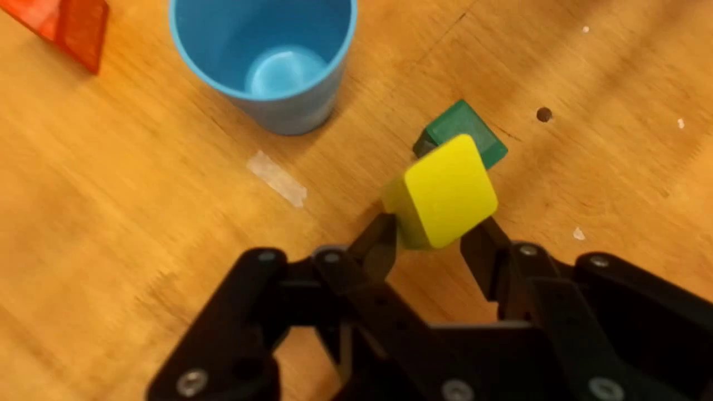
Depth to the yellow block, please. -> 13.7 cm.
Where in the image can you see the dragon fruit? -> No dragon fruit visible.
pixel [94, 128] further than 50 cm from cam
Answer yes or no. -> No.
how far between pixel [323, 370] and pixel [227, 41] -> 18.7 cm.
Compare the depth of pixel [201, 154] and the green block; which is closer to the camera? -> The green block.
